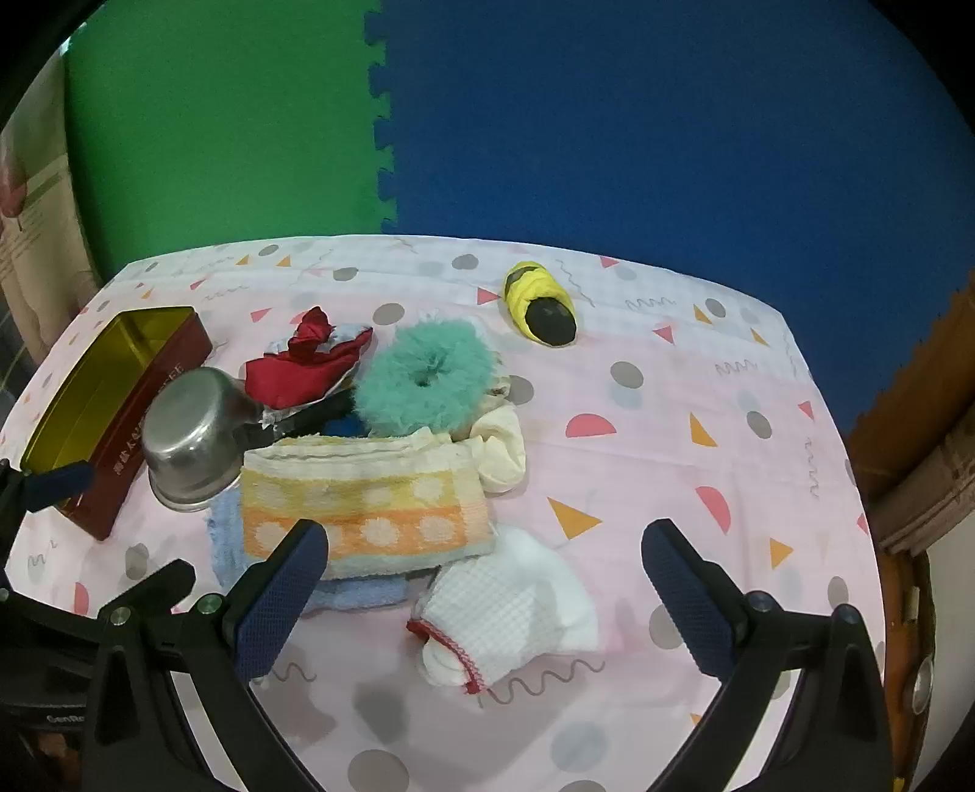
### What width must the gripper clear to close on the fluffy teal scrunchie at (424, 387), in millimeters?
~84 millimeters.

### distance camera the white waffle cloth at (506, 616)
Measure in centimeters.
~15.9 centimeters.

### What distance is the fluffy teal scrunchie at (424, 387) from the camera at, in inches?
~8.6 inches.

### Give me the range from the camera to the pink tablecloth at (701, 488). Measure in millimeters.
~238 millimeters.

